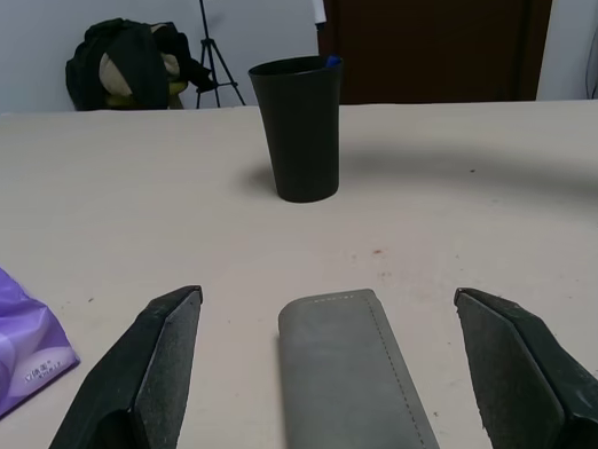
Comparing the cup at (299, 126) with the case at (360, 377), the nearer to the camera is the case.
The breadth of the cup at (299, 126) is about 6.4cm.
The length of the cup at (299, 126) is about 13.4cm.
